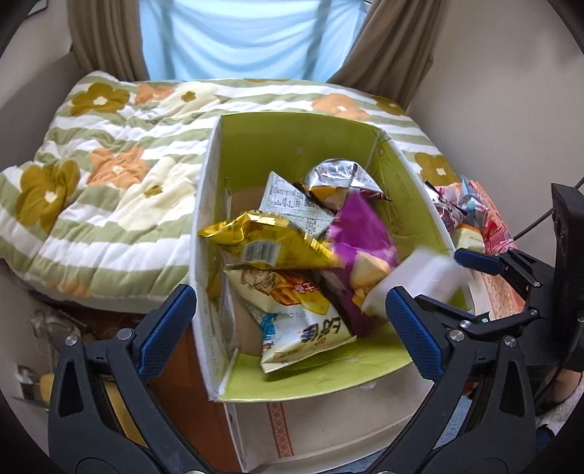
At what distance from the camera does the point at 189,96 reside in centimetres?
82.0

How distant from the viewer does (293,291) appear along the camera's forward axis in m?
0.195

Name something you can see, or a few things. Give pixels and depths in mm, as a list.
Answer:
- green-lined cardboard box (292,131): 318 mm

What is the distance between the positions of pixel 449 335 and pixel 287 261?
6.19 inches

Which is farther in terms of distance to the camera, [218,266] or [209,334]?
[218,266]

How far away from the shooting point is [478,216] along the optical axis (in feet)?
1.204

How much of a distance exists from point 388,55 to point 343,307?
4.635 ft

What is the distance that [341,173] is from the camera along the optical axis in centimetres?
29.5

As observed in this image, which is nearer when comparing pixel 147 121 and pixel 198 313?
pixel 198 313

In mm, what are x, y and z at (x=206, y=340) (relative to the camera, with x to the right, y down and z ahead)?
(-63, 87, 143)

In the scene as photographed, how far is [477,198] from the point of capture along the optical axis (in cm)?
39.2

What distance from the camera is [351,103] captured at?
105.2cm

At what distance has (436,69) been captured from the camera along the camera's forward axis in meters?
0.893

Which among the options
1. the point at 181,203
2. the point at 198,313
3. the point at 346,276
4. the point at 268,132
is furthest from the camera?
the point at 181,203

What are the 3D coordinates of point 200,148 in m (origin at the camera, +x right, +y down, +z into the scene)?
(-0.309, -0.256, 0.691)

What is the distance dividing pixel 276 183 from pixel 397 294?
0.752 feet

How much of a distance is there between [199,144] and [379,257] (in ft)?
2.315

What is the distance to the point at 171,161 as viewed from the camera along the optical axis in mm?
644
